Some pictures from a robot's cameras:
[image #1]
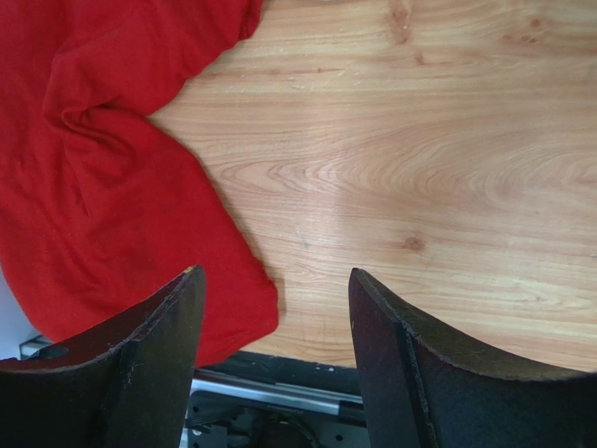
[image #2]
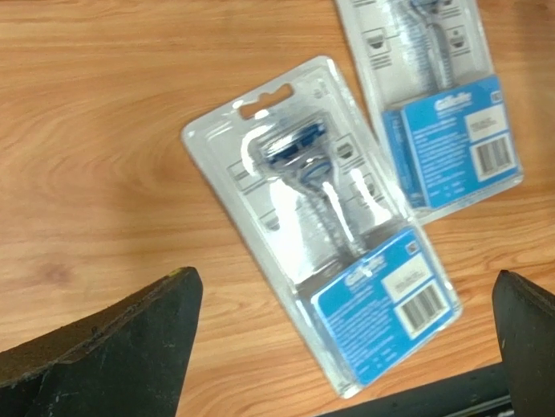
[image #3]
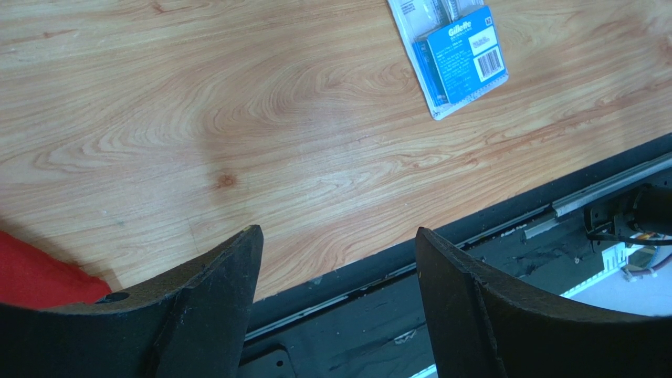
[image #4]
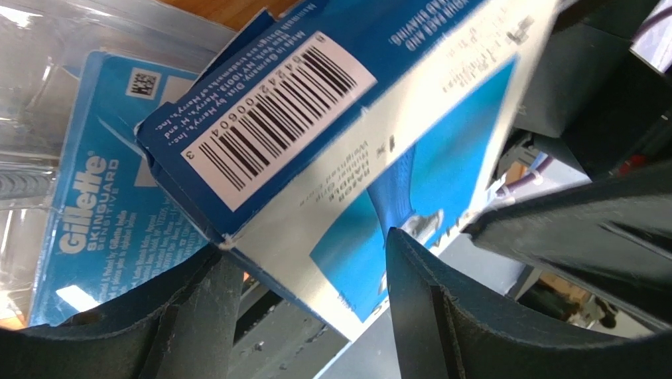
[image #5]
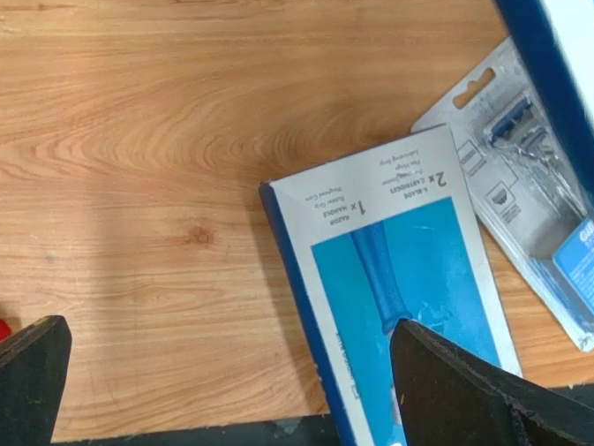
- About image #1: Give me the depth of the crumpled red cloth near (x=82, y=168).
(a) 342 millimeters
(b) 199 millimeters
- (a)
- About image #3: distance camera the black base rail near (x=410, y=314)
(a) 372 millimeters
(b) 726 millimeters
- (a)
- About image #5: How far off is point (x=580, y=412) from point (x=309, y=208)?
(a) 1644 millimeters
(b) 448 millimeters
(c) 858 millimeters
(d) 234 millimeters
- (d)
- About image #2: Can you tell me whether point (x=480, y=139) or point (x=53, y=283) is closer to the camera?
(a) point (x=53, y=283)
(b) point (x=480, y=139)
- (a)
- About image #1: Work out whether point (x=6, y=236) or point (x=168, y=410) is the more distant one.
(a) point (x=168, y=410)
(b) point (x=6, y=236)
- (b)
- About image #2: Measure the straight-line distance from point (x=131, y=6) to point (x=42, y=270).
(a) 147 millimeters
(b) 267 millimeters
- (a)
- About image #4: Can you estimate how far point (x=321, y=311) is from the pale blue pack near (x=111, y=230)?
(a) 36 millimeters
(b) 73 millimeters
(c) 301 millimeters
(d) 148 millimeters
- (b)
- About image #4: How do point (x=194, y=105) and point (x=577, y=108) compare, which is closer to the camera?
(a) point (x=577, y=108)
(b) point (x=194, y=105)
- (b)
